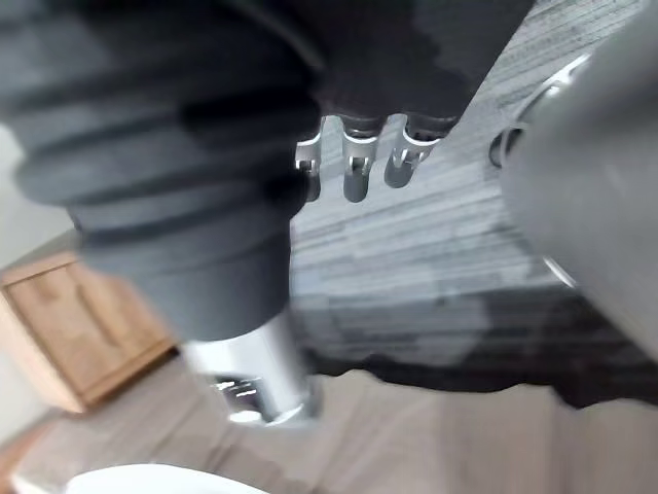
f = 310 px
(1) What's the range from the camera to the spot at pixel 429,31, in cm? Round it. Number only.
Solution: 9
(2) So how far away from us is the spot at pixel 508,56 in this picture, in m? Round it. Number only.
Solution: 0.49
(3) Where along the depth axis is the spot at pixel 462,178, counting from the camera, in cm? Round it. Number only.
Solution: 59
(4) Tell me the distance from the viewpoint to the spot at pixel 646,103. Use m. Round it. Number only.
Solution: 0.14
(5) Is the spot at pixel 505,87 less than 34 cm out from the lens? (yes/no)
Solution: no
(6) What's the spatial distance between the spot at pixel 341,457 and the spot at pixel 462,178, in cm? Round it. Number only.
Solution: 53
